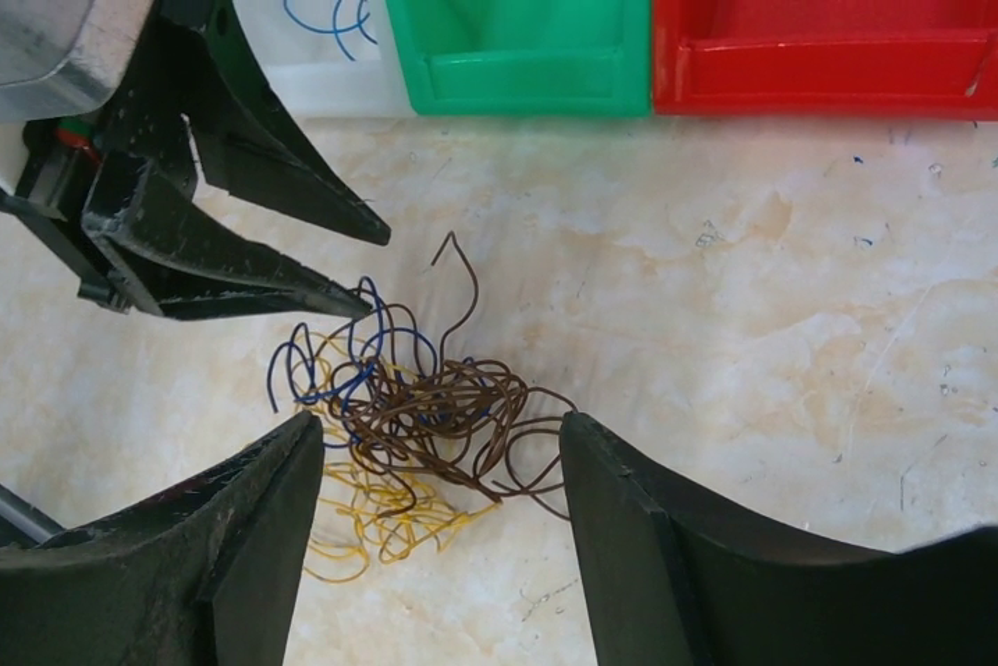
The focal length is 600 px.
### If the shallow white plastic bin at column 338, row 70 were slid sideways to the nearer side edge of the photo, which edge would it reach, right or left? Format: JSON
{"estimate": "left"}

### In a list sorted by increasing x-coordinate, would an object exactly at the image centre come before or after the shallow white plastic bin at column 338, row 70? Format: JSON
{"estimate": "after"}

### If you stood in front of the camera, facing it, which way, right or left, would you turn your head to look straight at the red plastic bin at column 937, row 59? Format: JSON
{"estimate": "left"}

